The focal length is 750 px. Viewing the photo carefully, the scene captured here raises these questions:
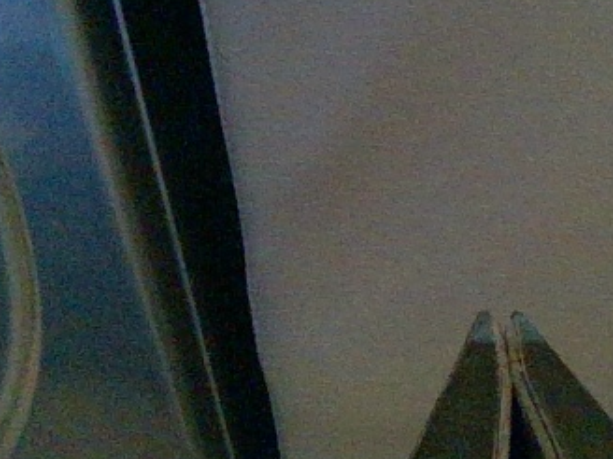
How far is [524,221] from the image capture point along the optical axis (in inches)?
10.44

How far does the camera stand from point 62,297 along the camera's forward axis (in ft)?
0.982

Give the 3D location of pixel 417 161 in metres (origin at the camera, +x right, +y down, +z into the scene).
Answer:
(0.039, -0.024, 0.259)

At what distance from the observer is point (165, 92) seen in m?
0.273

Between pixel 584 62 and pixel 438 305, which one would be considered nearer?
pixel 584 62

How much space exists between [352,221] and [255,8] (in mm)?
85

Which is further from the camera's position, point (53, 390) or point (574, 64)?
point (53, 390)

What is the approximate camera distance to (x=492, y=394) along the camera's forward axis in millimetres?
80

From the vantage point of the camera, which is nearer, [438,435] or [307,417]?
[438,435]

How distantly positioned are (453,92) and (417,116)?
15mm

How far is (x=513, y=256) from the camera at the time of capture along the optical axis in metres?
0.274

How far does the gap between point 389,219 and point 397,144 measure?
31 millimetres

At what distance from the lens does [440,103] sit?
0.806ft

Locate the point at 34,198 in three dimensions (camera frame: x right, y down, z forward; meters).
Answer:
(-0.093, -0.011, 0.275)

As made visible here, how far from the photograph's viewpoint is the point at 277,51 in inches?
9.72

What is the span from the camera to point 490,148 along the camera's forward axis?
251mm

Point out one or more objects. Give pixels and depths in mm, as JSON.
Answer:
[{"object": "plain floor", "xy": [608, 79], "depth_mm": 231}]

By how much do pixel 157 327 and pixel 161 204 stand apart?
0.049m
